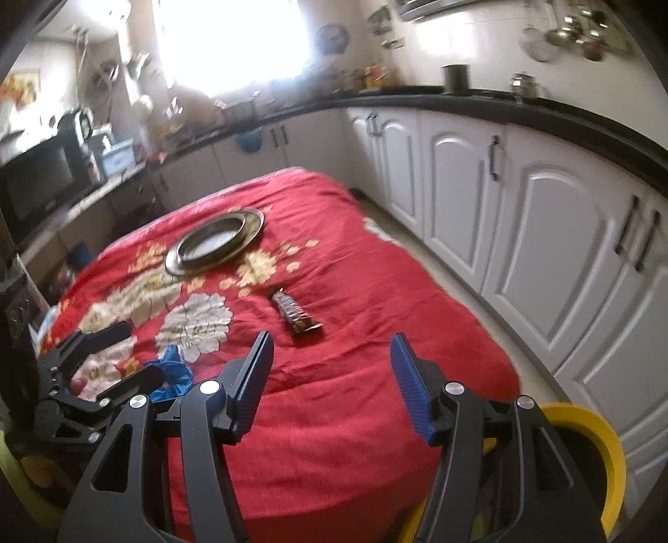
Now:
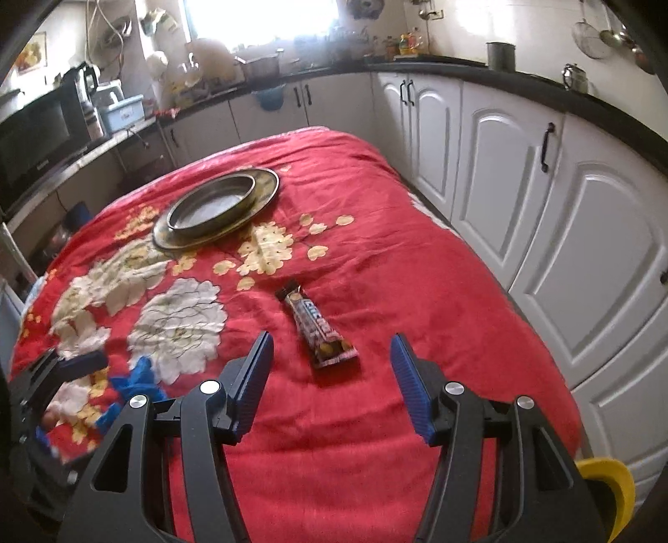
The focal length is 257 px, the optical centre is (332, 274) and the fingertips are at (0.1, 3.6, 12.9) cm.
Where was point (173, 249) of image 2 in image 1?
[184, 275]
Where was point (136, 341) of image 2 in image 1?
[162, 339]
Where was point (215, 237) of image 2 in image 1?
[217, 264]
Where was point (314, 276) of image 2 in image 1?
[292, 282]
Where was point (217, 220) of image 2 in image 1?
[217, 252]
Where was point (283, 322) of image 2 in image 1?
[272, 312]
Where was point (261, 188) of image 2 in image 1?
[249, 225]
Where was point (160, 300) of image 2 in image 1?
[179, 310]
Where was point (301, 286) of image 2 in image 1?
[283, 288]
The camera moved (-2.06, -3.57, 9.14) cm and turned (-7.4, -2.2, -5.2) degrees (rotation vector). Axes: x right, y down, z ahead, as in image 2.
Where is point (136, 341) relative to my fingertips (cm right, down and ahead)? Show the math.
In image 1: (162, 339)
Lens distortion: too large to triangulate
Estimated depth ≈ 18.4 cm
Right of the camera ≈ -18.5 cm
Down from the camera ≈ 6.3 cm
From the fingertips = (right, down, depth) - fingertips = (-18.5, 6.3, 18.4) - (0.1, 3.6, 12.9) = (-18.6, 2.7, 5.5) cm
If I closed now, would that point be between the fingertips? no
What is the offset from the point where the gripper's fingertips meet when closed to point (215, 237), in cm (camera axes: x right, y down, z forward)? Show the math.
In image 1: (217, 264)
Lens distortion: small
Without the rotation = (217, 264) rotated by (7.4, 2.2, 5.2) degrees = (230, 221)
Disparity in y = 221 - 237 = -16 px
Pixels from centre = 221 - 274 = -53 px
Depth = (focal length × move down - pixels from centre × move ahead) / disparity = (257 × (-3.57) - (-53) × 9.14) / (-16) = (-917.49 - (-484.42)) / (-16) = -433.07 / (-16) = 27.1 cm
Right of the camera ≈ -13.4 cm
Down from the camera ≈ -4.2 cm
From the fingertips = (right, down, depth) - fingertips = (-13.4, -4.2, 27.1) - (0.1, 3.6, 12.9) = (-13.5, -7.8, 14.2) cm
If I closed now, would that point be between the fingertips? no
